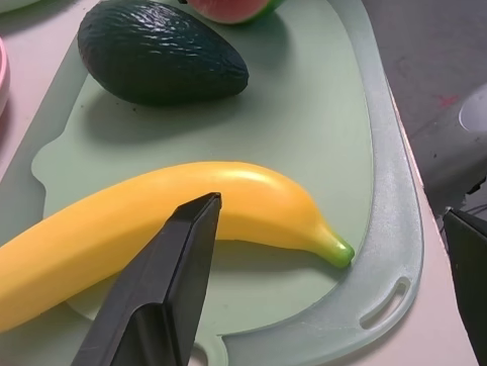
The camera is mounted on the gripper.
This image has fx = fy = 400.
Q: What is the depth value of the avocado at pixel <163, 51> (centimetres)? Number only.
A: 21.8
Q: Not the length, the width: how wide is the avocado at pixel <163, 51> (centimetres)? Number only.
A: 5.8
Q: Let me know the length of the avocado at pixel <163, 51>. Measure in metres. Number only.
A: 0.098
